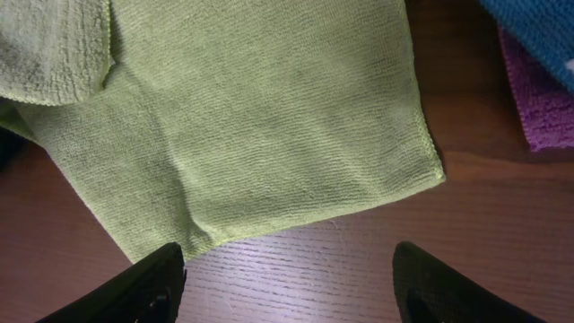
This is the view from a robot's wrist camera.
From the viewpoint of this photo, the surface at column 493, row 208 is 15.1 cm away.
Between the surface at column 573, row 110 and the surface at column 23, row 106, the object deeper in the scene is the surface at column 23, row 106.
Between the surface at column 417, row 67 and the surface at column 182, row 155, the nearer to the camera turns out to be the surface at column 417, row 67.
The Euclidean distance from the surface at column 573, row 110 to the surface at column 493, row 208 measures 5.6 cm.
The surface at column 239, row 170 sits 17.8 cm from the camera.
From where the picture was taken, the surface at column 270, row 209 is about 17.2 cm away.
